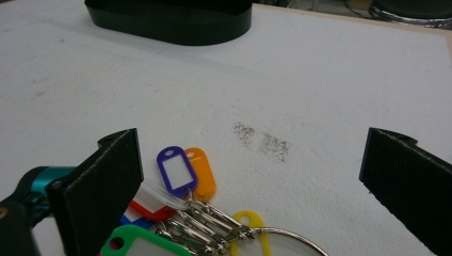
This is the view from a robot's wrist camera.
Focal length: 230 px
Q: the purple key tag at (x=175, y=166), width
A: Around 2.1 cm
